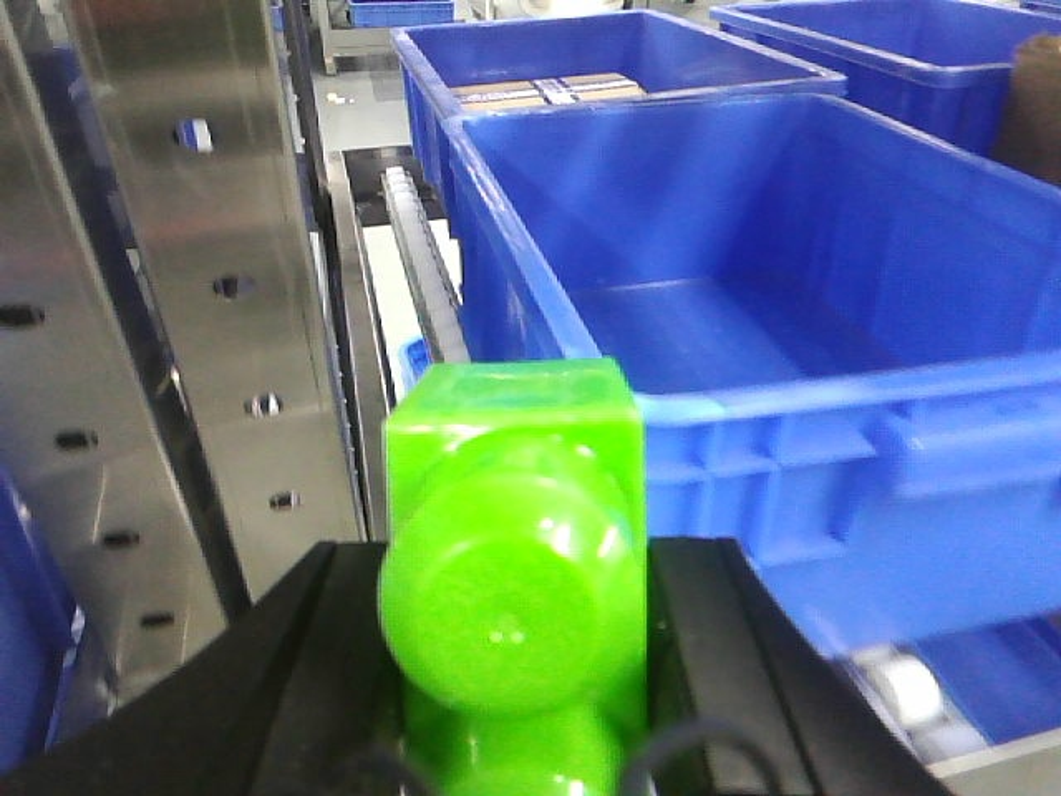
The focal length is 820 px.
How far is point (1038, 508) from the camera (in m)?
0.35
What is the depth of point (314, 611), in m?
0.09
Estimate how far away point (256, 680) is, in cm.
8.1
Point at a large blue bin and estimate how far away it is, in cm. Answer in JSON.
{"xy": [819, 289], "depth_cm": 68.8}
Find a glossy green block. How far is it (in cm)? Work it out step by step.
Position in the image: (514, 572)
Edges: (380, 577), (645, 577)
Size in pixels = 645 - 380 = 265 px
Actual size: about 3.0 cm
Distance from the camera = focal length * actual size / size in pixels = 820 * 3.0 / 265 = 9.3 cm
